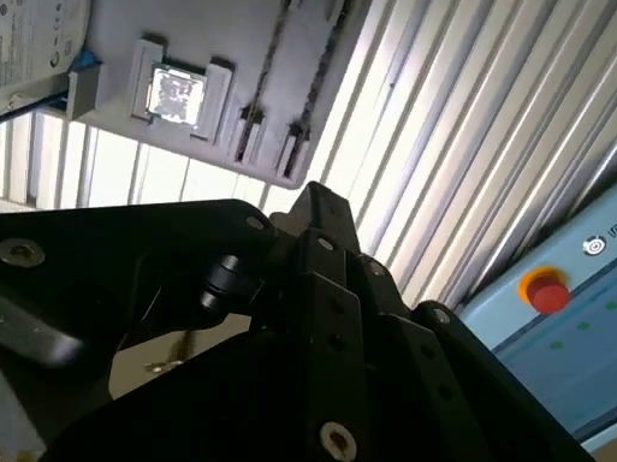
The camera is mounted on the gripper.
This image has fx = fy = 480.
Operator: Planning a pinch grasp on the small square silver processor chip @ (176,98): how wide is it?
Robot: 3.6 cm
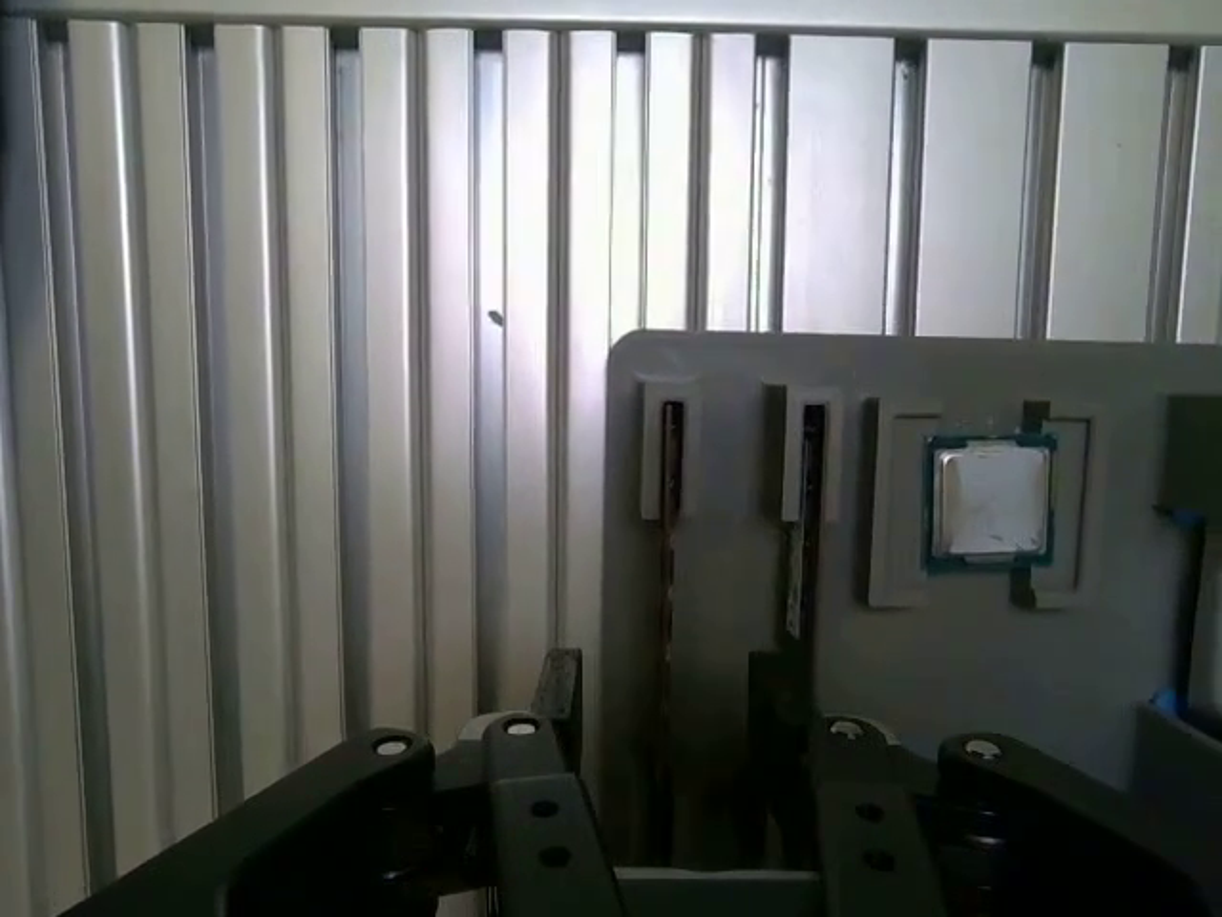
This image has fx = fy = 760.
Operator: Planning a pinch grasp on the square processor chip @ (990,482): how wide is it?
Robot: 3.5 cm
